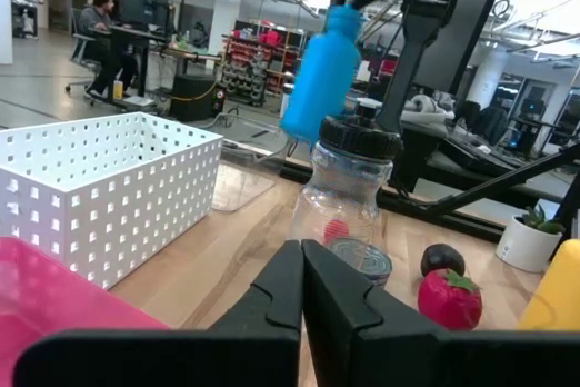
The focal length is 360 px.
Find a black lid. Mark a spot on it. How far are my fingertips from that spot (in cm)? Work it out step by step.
Where the fingertips would meet: at (301, 253), depth ≈ 11.0 cm
Black lid: at (350, 132), depth ≈ 27.8 cm
Forward = object depth − fingertip depth = 27.8 − 11.0 = 16.8 cm
Right of the fingertips ≈ 5.3 cm
Down from the fingertips ≈ -6.3 cm
Total distance = √(forward² + right² + down²) = √(16.8² + 5.3² + (-6.3)²) = 18.7 cm
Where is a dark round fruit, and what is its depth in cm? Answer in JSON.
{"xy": [441, 257], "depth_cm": 47.8}
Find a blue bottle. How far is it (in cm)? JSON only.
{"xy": [330, 59], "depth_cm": 30.9}
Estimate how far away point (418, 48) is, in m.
0.693
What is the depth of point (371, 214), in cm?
31.5
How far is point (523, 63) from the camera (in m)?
4.327
